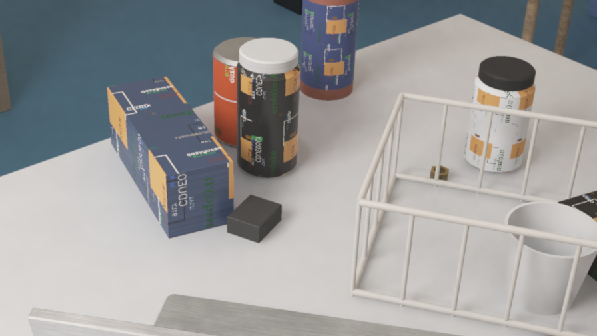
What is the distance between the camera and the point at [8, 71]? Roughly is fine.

2609 mm

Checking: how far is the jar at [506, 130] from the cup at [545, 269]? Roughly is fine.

242 mm

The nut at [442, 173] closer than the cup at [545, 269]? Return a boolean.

False

